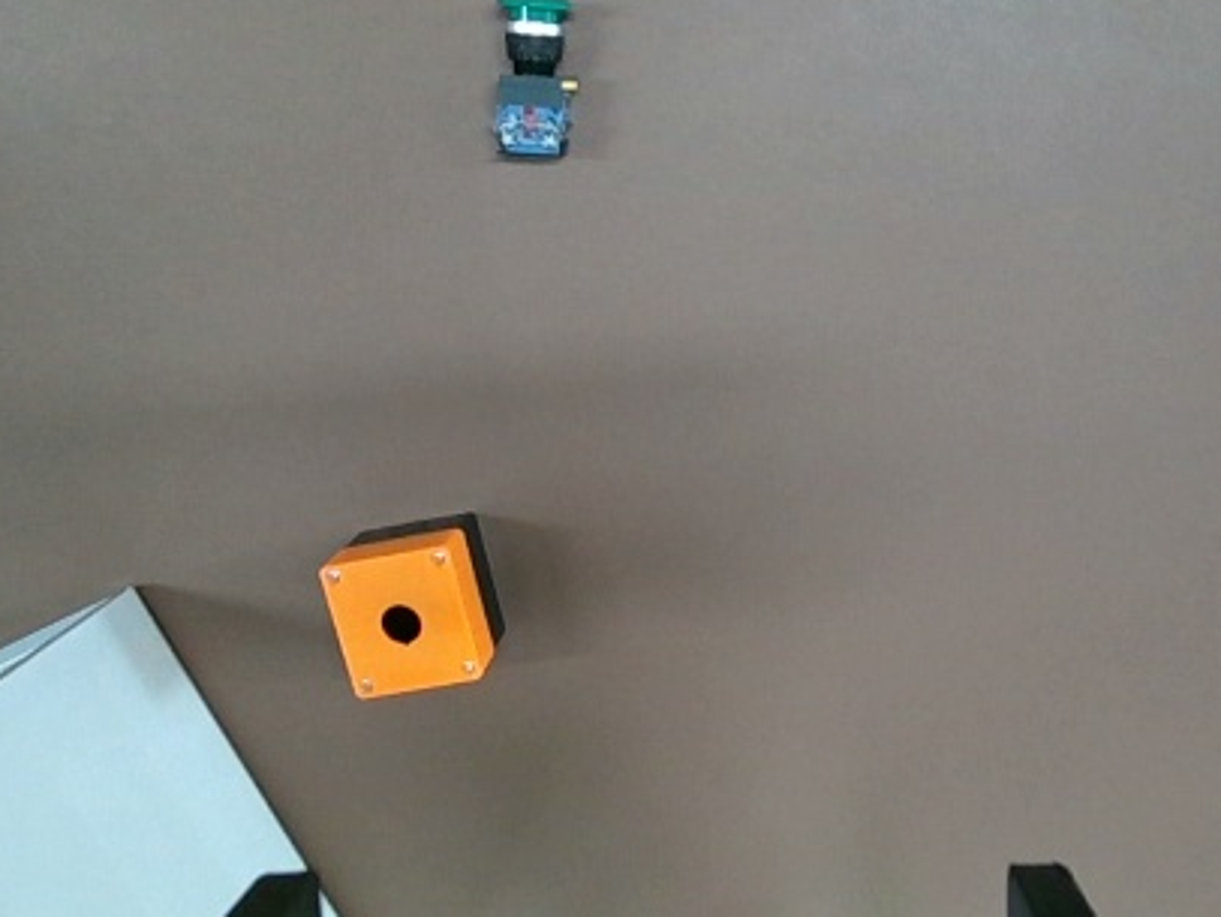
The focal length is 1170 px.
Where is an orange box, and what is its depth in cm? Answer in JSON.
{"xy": [413, 593], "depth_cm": 61.8}
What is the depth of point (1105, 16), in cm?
59.6
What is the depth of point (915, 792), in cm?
71.3
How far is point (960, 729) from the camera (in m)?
0.702
